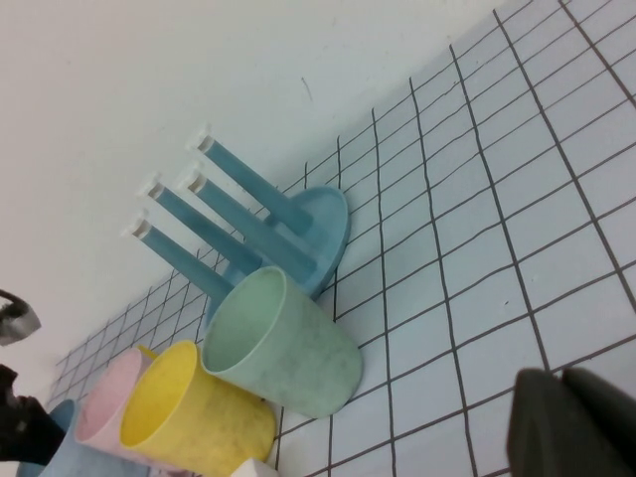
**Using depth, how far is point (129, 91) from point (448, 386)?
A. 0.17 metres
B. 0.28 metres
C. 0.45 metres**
C. 0.45 metres

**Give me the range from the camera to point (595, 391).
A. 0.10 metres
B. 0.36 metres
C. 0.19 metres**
A. 0.10 metres

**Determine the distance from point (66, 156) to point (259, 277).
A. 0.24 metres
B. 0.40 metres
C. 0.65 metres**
B. 0.40 metres

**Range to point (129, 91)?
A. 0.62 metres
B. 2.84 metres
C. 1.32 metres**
A. 0.62 metres

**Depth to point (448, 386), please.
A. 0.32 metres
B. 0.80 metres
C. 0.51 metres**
A. 0.32 metres

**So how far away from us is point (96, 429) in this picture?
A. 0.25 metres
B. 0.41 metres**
B. 0.41 metres

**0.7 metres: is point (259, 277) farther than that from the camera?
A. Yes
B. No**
B. No

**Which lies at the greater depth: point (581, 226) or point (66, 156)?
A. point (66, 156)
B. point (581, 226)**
A. point (66, 156)

